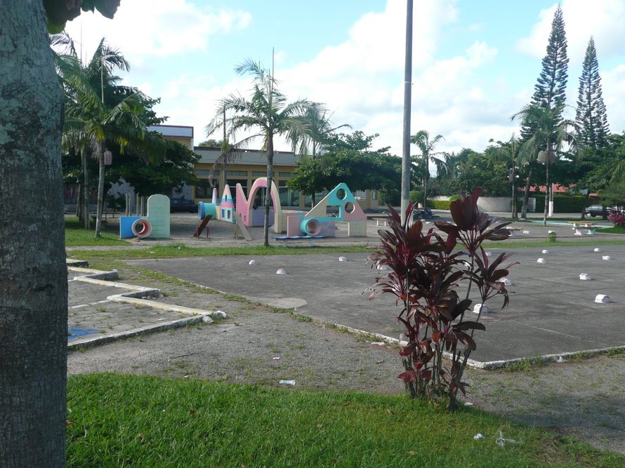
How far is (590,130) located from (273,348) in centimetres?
5830

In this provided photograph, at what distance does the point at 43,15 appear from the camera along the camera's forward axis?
234 centimetres

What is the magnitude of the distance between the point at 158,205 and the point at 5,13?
21955mm

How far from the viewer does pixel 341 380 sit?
5626mm

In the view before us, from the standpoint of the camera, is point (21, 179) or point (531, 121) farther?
point (531, 121)

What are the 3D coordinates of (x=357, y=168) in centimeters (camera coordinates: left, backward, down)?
(-319, -4409, -466)

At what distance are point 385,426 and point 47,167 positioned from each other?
293 centimetres

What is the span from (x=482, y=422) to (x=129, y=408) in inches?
99.0

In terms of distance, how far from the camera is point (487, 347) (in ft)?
22.7

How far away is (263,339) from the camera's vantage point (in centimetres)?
708

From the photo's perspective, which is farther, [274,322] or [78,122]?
[78,122]

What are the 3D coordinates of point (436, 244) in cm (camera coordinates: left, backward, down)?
(-89, -443, 8)

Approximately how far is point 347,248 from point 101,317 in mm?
13142

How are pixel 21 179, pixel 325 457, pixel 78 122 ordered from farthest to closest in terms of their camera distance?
1. pixel 78 122
2. pixel 325 457
3. pixel 21 179

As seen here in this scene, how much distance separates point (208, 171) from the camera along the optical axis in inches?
2140

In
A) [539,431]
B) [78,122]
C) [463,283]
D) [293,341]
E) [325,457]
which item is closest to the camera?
[325,457]

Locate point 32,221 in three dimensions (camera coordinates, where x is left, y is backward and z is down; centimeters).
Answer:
(99, -220, -4)

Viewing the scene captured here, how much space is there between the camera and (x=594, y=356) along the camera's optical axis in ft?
22.0

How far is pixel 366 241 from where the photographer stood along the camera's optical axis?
82.0 ft

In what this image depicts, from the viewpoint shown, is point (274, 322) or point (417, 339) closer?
point (417, 339)

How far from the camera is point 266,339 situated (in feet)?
23.4

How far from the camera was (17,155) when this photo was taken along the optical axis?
216cm

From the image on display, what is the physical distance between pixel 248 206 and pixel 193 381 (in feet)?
85.5
